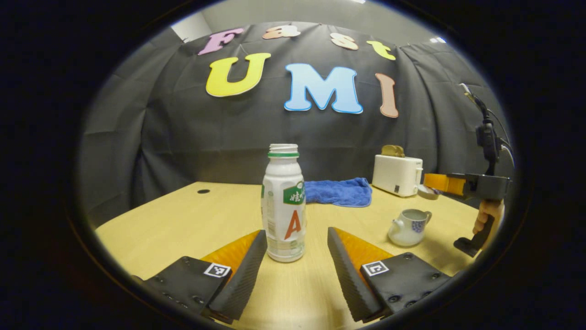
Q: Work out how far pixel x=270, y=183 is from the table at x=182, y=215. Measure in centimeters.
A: about 35.7 cm
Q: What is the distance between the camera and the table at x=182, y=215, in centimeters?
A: about 31.8 cm
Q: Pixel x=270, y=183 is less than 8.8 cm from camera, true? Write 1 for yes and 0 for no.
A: 0
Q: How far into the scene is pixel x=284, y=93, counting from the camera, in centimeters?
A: about 59.0 cm
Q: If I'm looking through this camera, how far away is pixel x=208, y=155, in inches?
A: about 24.9 in
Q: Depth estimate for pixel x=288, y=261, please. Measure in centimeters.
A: about 19.7 cm
